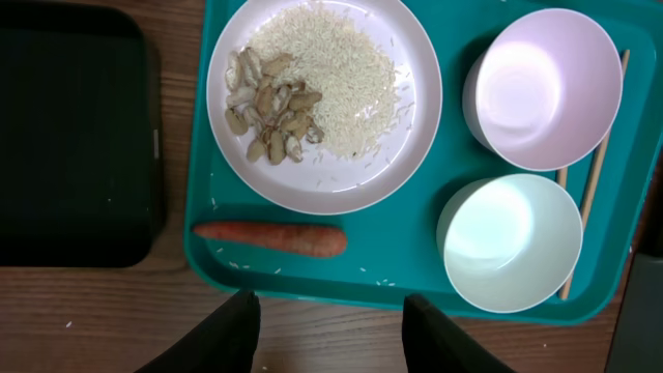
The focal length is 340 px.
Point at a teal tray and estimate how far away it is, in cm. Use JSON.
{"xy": [390, 229], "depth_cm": 31.0}
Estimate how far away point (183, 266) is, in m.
0.301
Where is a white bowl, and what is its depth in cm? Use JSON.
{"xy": [510, 224], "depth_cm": 31.8}
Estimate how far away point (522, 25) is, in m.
0.249
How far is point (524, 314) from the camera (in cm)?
33.1
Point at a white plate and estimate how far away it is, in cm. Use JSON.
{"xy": [333, 187], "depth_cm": 29.5}
